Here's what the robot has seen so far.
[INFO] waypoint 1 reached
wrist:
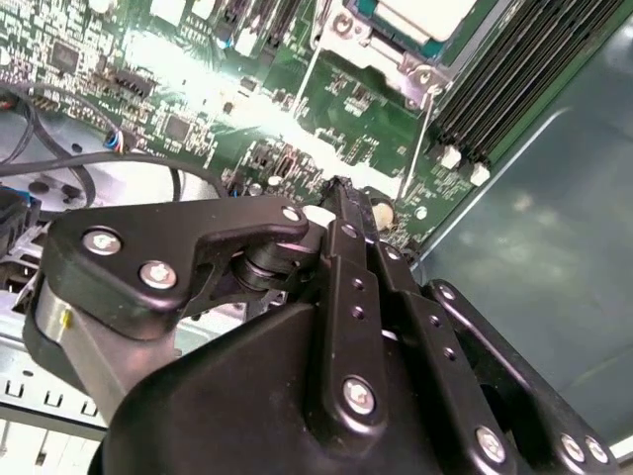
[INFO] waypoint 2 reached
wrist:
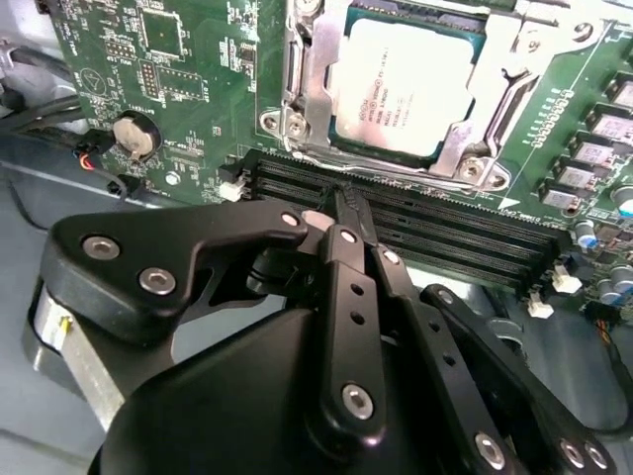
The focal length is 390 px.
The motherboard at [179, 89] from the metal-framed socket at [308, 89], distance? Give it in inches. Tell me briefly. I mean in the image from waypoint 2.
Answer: Somewhere around 2.4 inches.
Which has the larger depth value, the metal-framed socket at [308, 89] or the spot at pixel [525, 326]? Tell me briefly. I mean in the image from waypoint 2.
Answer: That's the spot at pixel [525, 326].
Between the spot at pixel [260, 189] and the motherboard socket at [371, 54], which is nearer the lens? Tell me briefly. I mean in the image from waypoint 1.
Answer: The motherboard socket at [371, 54] is nearer.
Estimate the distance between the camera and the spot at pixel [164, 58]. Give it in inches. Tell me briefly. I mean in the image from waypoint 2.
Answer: That's 6.2 inches.
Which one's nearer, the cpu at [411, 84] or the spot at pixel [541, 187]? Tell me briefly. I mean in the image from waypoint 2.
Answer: The cpu at [411, 84] is closer.
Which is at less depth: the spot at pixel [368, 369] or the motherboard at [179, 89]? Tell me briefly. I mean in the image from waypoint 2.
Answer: Should be the spot at pixel [368, 369].
